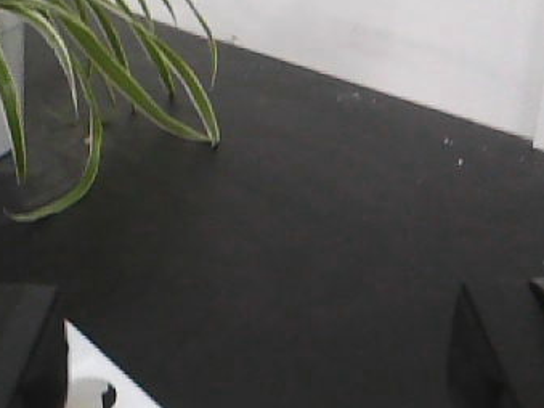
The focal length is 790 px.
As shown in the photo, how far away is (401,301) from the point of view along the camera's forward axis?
0.484 m

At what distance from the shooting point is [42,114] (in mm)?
722

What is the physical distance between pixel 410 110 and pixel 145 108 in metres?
0.250

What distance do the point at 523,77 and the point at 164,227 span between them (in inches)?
13.34

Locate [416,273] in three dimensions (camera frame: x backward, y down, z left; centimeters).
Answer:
(-51.0, 4.4, -9.1)

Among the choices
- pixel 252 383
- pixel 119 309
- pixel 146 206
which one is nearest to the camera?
pixel 252 383

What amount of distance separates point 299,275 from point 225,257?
0.165 feet

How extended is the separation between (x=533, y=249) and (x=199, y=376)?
9.73 inches

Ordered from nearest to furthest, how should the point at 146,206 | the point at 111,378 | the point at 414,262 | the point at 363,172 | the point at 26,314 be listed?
the point at 26,314 < the point at 111,378 < the point at 414,262 < the point at 146,206 < the point at 363,172

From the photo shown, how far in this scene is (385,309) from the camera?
0.476 meters

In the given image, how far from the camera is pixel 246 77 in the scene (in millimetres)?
822

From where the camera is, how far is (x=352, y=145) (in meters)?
0.674

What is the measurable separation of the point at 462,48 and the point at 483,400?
646 millimetres

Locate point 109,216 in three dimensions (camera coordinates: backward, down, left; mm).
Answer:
(-563, 8, 115)

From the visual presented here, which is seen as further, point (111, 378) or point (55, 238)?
point (55, 238)

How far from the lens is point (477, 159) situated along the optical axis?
656mm

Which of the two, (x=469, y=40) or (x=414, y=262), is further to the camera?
(x=469, y=40)

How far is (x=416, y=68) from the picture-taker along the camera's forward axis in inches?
29.58

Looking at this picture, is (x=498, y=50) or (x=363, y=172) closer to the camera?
(x=363, y=172)

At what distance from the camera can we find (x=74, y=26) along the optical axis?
1.845 feet

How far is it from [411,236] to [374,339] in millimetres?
115

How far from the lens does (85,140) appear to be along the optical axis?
67.4 cm

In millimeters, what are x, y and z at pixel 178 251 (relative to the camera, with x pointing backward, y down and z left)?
(-526, 31, 61)
